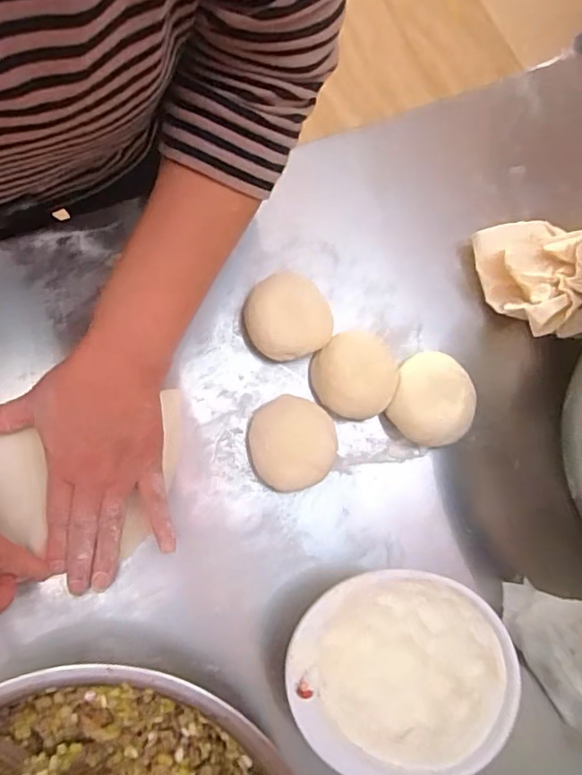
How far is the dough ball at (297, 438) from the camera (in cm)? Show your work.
Endpoints: (289, 394), (289, 493)
Real span: about 7.2 cm
Span in the image = 493 - 394 = 99 px
Focal length: about 550 px
Distance = focal length * real span / span in the image = 550 * 7.2 / 99 = 40.0 cm
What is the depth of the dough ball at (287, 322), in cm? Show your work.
Endpoints: (242, 317), (333, 317)
Real span: about 6.9 cm
Span in the image = 333 - 242 = 91 px
Distance = focal length * real span / span in the image = 550 * 6.9 / 91 = 41.7 cm
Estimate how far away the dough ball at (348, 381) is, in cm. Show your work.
Endpoints: (353, 329), (353, 421)
Real span: about 6.9 cm
Span in the image = 421 - 329 = 92 px
Distance = focal length * real span / span in the image = 550 * 6.9 / 92 = 41.2 cm
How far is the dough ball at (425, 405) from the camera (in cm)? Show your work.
Endpoints: (430, 350), (430, 448)
Real span: about 7.4 cm
Span in the image = 448 - 350 = 98 px
Distance = focal length * real span / span in the image = 550 * 7.4 / 98 = 41.5 cm
